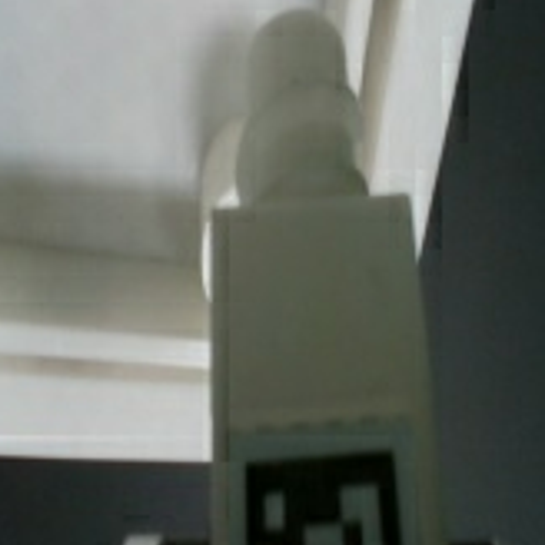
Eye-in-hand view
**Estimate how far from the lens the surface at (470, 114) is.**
187 mm

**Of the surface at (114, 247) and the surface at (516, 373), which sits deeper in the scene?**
The surface at (516, 373)

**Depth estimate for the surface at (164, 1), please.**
160 mm

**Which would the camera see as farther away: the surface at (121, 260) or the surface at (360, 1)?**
The surface at (121, 260)

